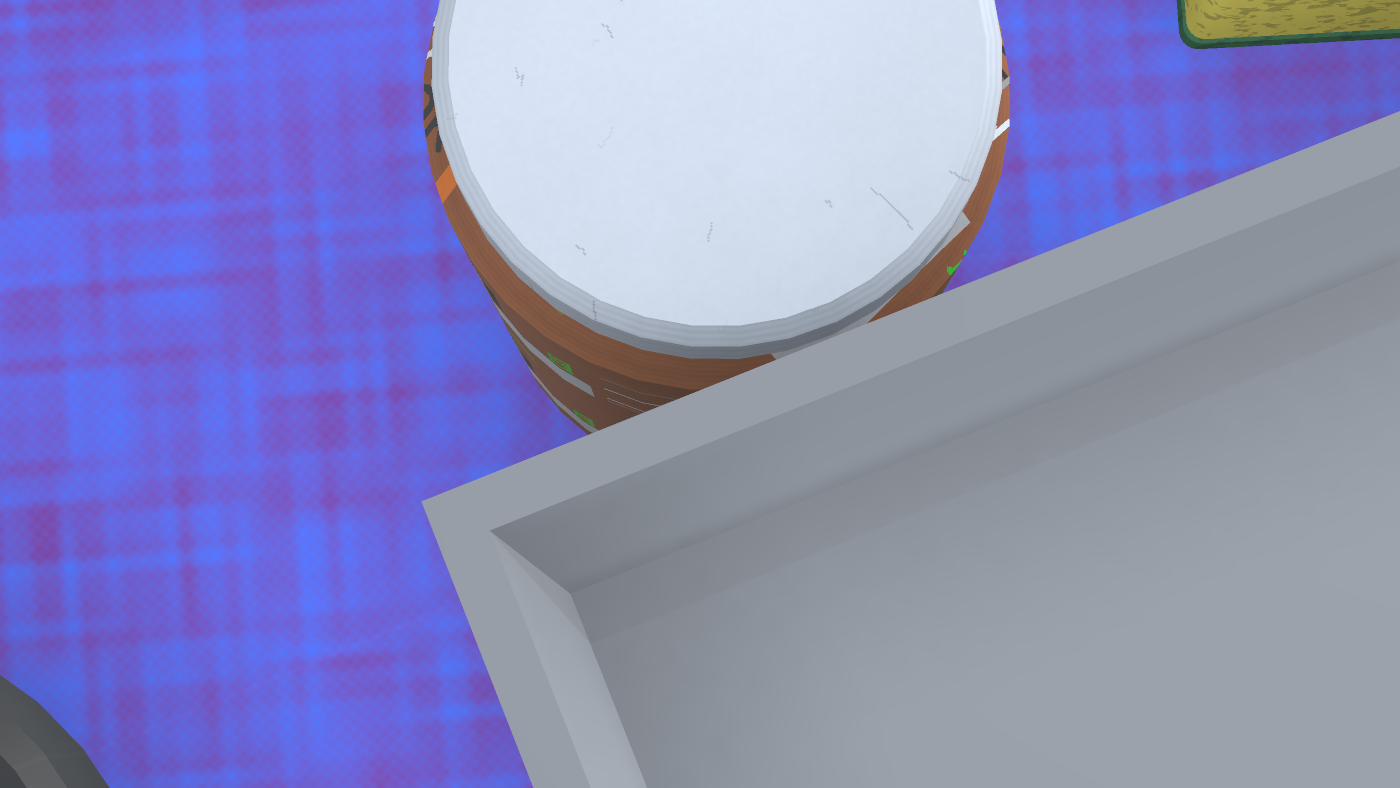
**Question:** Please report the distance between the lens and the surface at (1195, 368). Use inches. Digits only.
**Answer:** 17.8

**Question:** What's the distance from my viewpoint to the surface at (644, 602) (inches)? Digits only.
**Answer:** 17.6

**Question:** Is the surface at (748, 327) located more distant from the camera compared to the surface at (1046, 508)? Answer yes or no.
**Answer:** No

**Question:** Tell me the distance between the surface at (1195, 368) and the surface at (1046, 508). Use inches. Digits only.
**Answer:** 1.3

